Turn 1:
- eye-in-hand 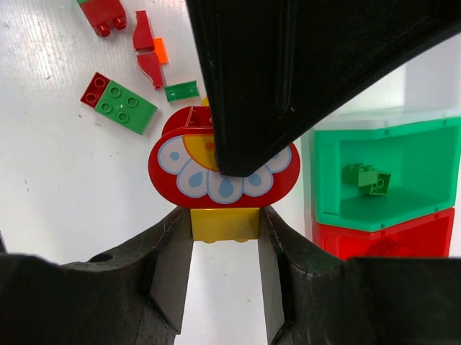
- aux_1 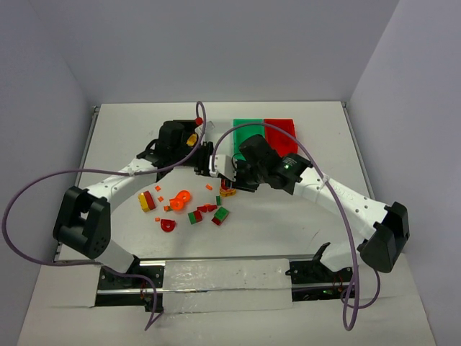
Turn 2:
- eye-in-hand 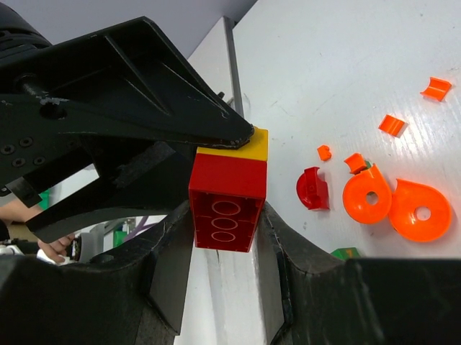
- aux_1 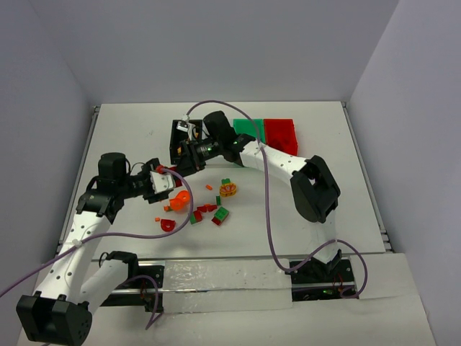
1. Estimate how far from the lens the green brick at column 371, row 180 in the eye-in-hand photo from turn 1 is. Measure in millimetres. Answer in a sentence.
As far as I can tell, the green brick at column 371, row 180 in the eye-in-hand photo from turn 1 is 375 millimeters from the camera.
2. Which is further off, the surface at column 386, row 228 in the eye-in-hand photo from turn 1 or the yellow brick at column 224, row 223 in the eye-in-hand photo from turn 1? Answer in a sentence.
In terms of distance to the camera, between the surface at column 386, row 228 in the eye-in-hand photo from turn 1 and the yellow brick at column 224, row 223 in the eye-in-hand photo from turn 1 the larger belongs to the surface at column 386, row 228 in the eye-in-hand photo from turn 1.
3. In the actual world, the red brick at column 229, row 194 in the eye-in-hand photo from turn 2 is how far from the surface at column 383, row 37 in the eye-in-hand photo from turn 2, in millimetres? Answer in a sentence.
The red brick at column 229, row 194 in the eye-in-hand photo from turn 2 and the surface at column 383, row 37 in the eye-in-hand photo from turn 2 sit about 284 millimeters from each other.
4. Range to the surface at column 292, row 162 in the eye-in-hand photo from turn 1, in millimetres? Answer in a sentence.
In camera coordinates, the surface at column 292, row 162 in the eye-in-hand photo from turn 1 has a depth of 117 millimeters.
